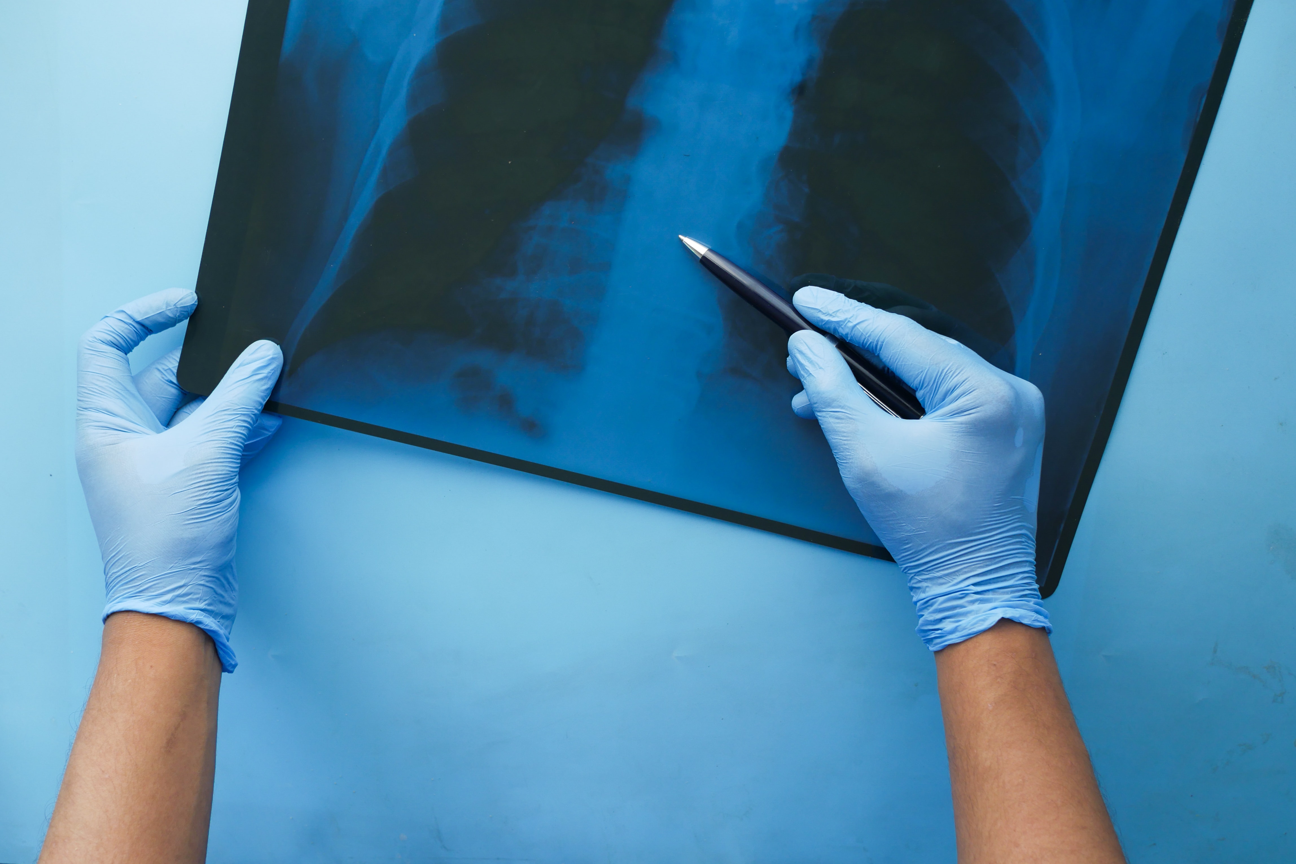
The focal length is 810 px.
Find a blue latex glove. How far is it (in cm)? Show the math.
Pixel: (167, 468)
Edges: (152, 294), (224, 670)
Apparent size = sqrt((224 - 152)^2 + (670 - 294)^2) = 383 px
Physical size: about 18.4 cm
Depth = focal length * physical size / apparent size = 810 * 18.4 / 383 = 38.9 cm
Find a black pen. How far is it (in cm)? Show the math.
Pixel: (793, 323)
Edges: (679, 237), (923, 413)
Apparent size = sqrt((923 - 679)^2 + (413 - 237)^2) = 301 px
Physical size: about 14.4 cm
Depth = focal length * physical size / apparent size = 810 * 14.4 / 301 = 38.8 cm
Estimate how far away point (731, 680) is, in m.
0.425
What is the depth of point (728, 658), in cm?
42.5
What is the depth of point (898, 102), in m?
0.387
